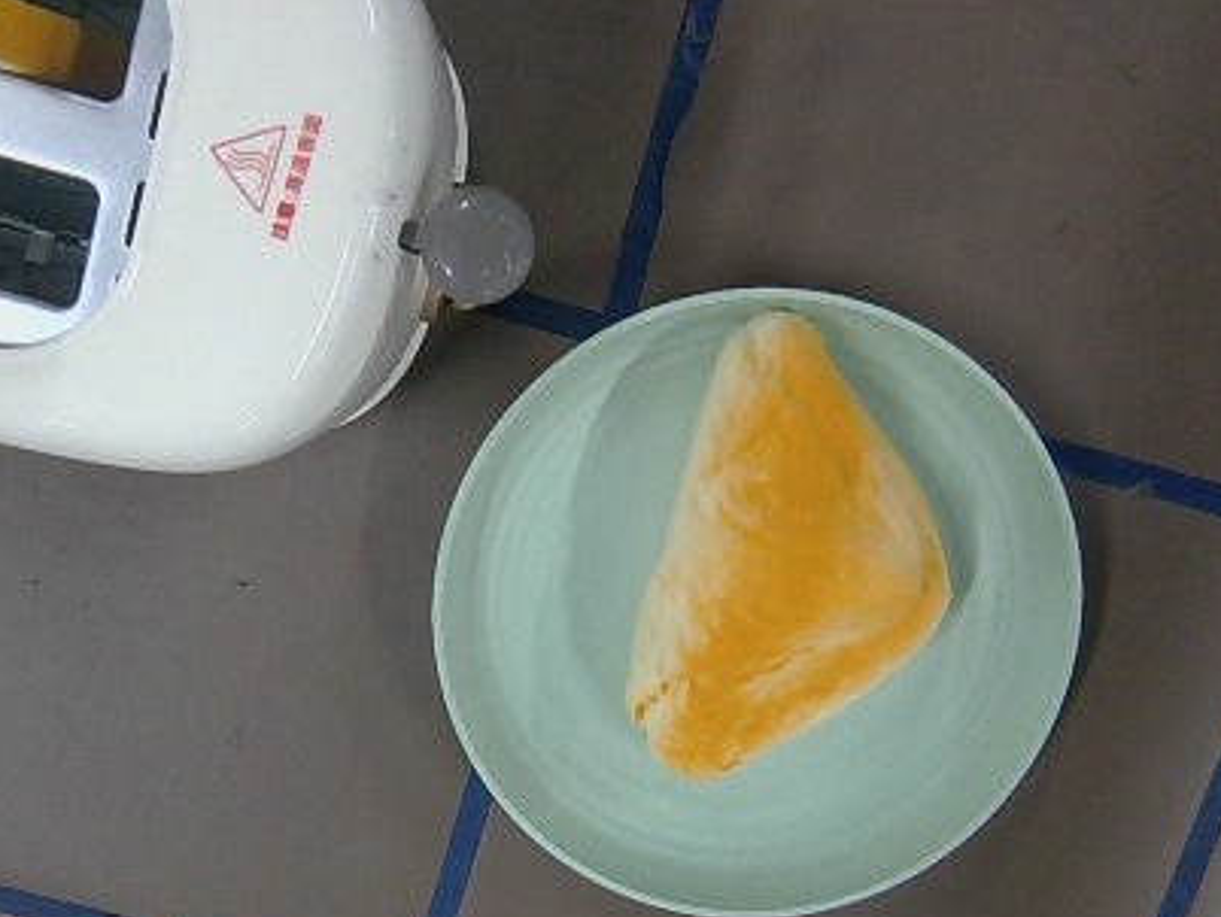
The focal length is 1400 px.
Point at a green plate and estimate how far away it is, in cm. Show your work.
Position in the image: (557, 520)
Edges: (529, 832), (986, 375)
Apparent span = √((986 − 529)² + (832 − 375)²) = 646 px
Actual span ≈ 19.8 cm
Depth = focal length × actual span ÷ apparent span = 1400 × 19.8 ÷ 646 = 42.9 cm
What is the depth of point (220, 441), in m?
0.294
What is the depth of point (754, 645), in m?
0.411
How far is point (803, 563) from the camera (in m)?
0.402
